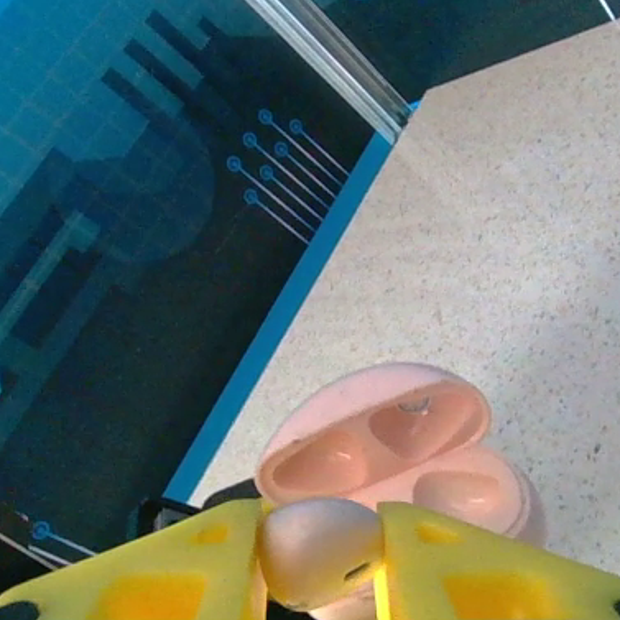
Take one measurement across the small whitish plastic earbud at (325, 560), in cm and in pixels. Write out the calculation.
Physical size: about 1.3 cm
Opposite edges: (306, 501), (338, 597)
Size in the image = sqrt((338 - 306)^2 + (597 - 501)^2) = 101 px
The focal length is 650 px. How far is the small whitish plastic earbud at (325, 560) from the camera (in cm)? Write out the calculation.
Depth = focal length * physical size / size in the image = 650 * 1.3 / 101 = 8.4 cm
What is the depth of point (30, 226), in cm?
64.9
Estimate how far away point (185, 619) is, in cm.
7.1
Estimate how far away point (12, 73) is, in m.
0.64
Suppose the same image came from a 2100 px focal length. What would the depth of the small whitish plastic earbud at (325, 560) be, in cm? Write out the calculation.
Depth = focal length * physical size / size in the image = 2100 * 1.3 / 101 = 27.0 cm
